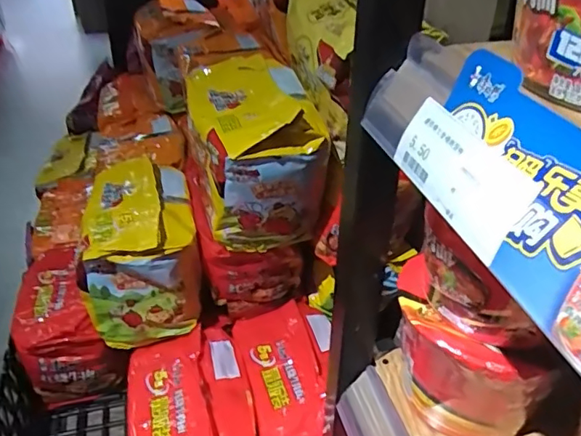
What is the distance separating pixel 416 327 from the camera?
14.44 inches

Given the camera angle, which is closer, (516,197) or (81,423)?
(516,197)

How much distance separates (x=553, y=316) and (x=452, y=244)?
148 millimetres

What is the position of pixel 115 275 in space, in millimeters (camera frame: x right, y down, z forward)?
(-201, 66, 609)

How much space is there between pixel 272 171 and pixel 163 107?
0.469m

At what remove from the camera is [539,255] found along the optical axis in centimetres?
19.2

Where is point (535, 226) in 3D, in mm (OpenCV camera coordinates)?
(90, 3, 196)

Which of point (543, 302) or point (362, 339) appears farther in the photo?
point (362, 339)

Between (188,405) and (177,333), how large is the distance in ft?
0.342

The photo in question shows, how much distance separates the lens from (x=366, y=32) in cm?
31.9

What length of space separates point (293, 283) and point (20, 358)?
1.181ft

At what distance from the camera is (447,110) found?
255mm

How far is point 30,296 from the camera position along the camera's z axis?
73.3cm

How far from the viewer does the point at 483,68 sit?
0.233 metres

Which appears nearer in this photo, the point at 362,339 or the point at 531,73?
the point at 531,73

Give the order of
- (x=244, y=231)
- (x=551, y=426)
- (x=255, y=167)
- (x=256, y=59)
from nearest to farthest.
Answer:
1. (x=551, y=426)
2. (x=255, y=167)
3. (x=244, y=231)
4. (x=256, y=59)

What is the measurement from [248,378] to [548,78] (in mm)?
489

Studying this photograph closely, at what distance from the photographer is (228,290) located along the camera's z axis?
0.672m

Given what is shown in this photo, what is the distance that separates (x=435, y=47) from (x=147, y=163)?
51.3 centimetres

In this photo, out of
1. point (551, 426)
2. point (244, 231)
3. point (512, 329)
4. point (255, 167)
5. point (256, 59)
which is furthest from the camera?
point (256, 59)

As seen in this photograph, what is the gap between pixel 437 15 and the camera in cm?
60.4

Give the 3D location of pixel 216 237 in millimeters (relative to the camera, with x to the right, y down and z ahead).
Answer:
(-85, 22, 612)

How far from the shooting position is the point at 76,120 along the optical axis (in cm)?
113.4
